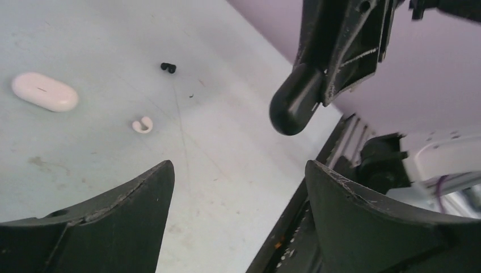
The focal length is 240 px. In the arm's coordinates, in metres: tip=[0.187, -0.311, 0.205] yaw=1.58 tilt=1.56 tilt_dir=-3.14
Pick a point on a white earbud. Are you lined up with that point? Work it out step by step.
White earbud: pixel (146, 120)
Where the gripper would land if it went straight down: (158, 245)
Gap right in the image ≈ -0.056 m
Gap up in the image ≈ 0.159 m
Image right, in the arm's axes = (cos(yaw), sin(yaw)) = (cos(1.58), sin(1.58)) = (-0.009, 1.000)
Image up, in the arm's axes = (-sin(yaw), cos(yaw)) = (-1.000, -0.009)
Move = gap right × image right + gap up × image up = -0.056 × (-0.009, 1.000) + 0.159 × (-1.000, -0.009) = (-0.158, -0.057) m
New position = tip + move = (0.187, -0.311) + (-0.158, -0.057) = (0.029, -0.368) m
Distance to move = √((-0.158)² + (-0.057)²) = 0.168 m
Lined up (within 0.02 m)? 0.168 ≥ 0.02, so no
